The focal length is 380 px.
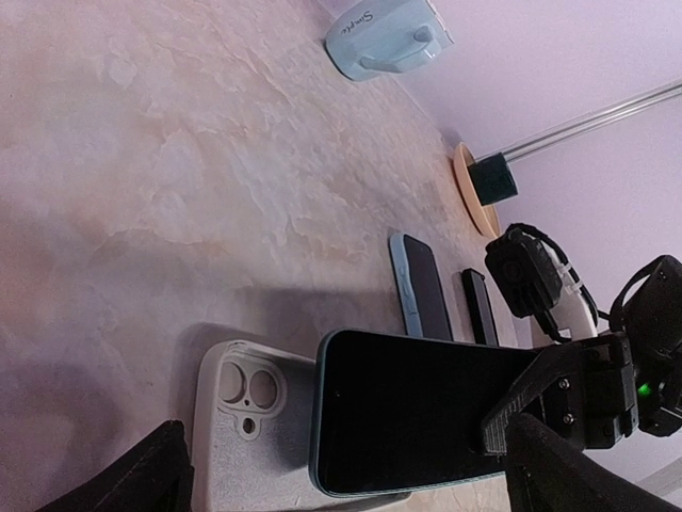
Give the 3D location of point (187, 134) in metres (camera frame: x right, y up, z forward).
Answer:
(-0.072, 0.057, 0.159)

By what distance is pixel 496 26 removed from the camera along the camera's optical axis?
47.2 centimetres

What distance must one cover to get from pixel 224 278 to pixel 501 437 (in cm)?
15.3

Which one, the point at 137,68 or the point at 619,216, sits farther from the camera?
the point at 619,216

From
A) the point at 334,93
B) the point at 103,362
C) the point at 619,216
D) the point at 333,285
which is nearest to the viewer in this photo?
the point at 103,362

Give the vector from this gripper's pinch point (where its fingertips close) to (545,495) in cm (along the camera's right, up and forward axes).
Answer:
(4.9, -0.9, -2.3)

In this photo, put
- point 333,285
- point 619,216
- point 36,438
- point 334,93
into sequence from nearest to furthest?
point 36,438, point 333,285, point 334,93, point 619,216

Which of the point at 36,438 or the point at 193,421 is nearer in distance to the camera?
the point at 36,438

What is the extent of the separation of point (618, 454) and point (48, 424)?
36.00 inches

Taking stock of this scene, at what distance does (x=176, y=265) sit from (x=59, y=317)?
52 millimetres

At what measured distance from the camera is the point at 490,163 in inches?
25.58

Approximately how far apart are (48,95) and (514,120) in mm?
817

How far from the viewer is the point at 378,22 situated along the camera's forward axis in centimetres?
29.2

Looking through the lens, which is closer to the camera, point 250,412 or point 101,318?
point 101,318

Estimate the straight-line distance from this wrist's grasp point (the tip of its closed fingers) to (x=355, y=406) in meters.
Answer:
0.049

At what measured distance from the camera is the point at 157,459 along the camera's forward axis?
2.95 inches

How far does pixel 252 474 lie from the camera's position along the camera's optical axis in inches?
5.12

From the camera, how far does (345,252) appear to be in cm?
24.5

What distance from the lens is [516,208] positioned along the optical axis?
82.1 cm

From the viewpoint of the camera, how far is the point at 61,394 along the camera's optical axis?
0.276ft

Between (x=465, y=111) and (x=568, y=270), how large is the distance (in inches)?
21.94

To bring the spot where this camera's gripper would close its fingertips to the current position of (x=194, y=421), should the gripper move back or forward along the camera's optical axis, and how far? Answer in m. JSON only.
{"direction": "forward", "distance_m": 0.025}

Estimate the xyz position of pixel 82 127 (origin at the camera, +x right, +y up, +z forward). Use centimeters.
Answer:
(-9.8, 4.9, 11.3)

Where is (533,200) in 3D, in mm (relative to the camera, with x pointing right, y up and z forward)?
(448, 133, 799)

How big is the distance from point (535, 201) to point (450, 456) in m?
0.789

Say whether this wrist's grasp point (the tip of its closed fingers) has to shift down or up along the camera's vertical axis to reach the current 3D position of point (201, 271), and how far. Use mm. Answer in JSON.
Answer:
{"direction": "up", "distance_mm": 45}

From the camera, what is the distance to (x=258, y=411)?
145mm
